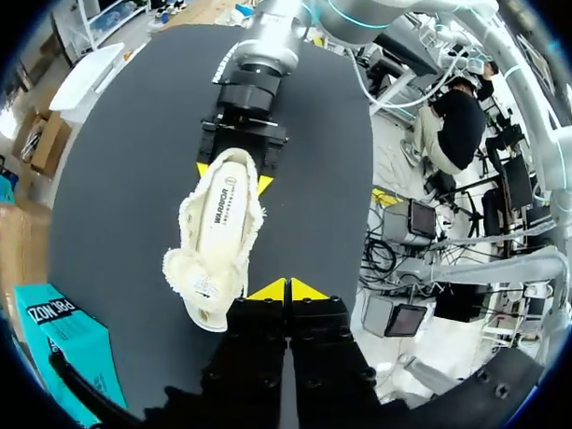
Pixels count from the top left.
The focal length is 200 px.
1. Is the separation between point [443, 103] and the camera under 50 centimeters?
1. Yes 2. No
2.
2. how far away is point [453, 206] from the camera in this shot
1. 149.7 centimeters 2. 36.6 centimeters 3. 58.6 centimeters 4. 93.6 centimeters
1.
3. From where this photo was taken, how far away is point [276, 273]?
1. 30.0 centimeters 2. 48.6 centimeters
1.
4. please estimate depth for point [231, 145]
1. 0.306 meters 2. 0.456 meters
1.
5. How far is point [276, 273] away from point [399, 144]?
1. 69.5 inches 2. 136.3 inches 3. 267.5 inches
1.
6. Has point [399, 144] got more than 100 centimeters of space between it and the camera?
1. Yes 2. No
1.
